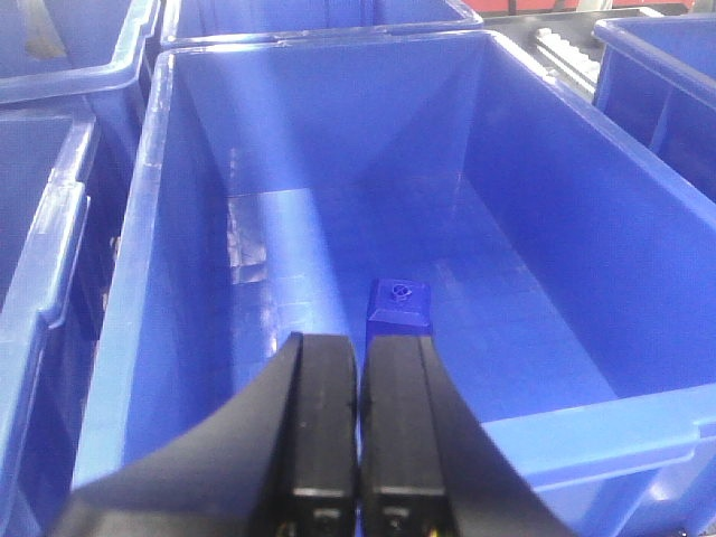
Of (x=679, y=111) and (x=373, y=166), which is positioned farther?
(x=373, y=166)

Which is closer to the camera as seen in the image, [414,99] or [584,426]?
[584,426]

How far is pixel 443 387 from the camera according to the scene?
100mm

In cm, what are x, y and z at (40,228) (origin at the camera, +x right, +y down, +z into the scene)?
(-17.9, -0.9, 32.4)

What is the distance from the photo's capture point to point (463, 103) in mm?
616

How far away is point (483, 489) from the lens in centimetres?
7.2

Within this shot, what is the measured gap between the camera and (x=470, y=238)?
575mm

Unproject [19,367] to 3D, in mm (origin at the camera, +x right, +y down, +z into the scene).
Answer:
(-145, 54, 246)

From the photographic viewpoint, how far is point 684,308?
0.35 m

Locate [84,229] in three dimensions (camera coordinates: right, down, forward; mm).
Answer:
(-164, -9, 347)

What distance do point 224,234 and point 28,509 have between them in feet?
1.17

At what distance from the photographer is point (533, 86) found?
49.8cm

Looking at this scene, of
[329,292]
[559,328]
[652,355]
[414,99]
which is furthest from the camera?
[414,99]

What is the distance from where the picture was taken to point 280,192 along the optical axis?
64.4cm

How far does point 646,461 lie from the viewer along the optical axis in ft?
0.72

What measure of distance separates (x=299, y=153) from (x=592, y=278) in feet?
1.09

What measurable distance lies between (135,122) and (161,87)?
0.04m

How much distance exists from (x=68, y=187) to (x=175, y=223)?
2.73 inches

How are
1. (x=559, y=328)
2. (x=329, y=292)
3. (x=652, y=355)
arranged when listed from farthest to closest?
(x=329, y=292) > (x=559, y=328) > (x=652, y=355)

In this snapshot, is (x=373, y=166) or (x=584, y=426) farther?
(x=373, y=166)

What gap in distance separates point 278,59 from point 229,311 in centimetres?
25.6

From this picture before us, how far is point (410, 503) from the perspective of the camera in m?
0.07

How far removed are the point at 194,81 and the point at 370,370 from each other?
0.51 metres
